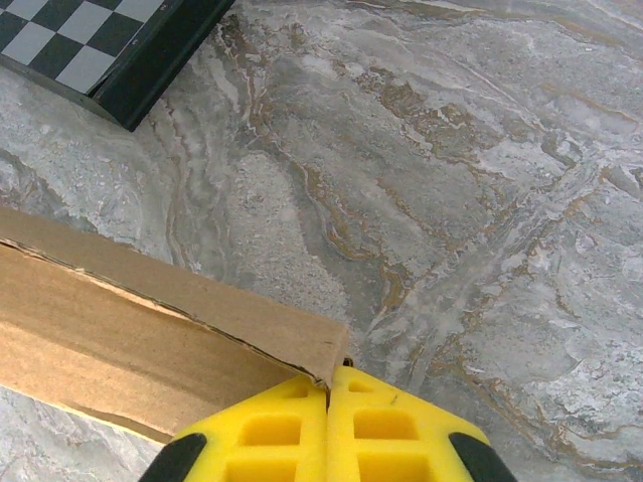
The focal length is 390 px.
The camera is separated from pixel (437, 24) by 0.32 m.
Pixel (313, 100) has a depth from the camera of 0.32 m.
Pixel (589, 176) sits 0.25 m from the camera.
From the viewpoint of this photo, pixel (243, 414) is 0.07 m away.
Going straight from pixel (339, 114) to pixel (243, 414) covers 0.27 m.
